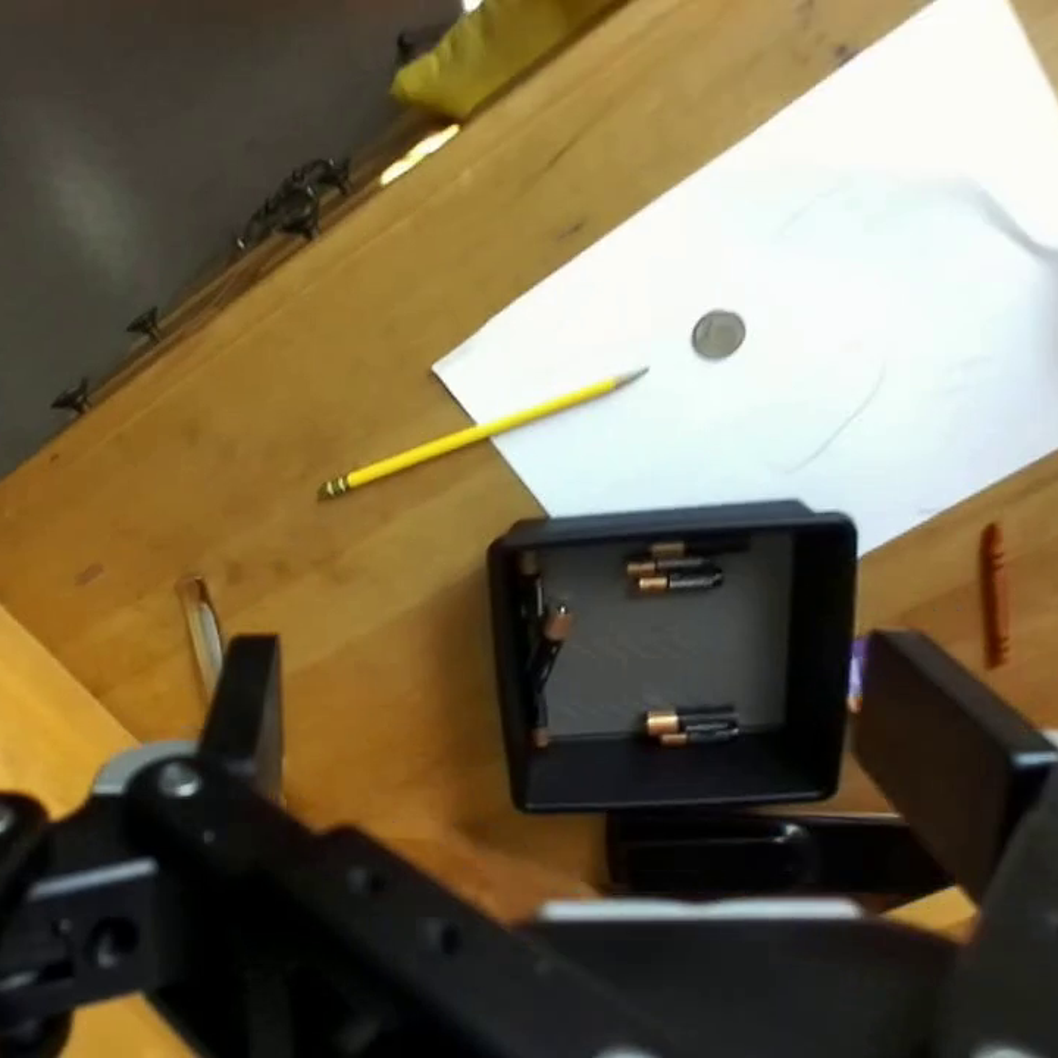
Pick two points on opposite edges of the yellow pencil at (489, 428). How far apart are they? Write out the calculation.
True size ≈ 17.6 cm
Edge pixels: (319, 493), (646, 369)
Size in pixels = sqrt((646 - 319)^2 + (493 - 369)^2) = 350 px
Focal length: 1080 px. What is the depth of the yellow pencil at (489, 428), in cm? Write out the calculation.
Distance from the camera = focal length * true size / size in pixels = 1080 * 17.6 / 350 = 54.3 cm
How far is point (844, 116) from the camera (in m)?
0.458
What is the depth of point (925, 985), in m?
0.087
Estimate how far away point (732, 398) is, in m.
0.521
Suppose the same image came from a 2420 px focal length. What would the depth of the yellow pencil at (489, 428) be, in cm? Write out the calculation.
Distance from the camera = focal length * true size / size in pixels = 2420 * 17.6 / 350 = 121.7 cm
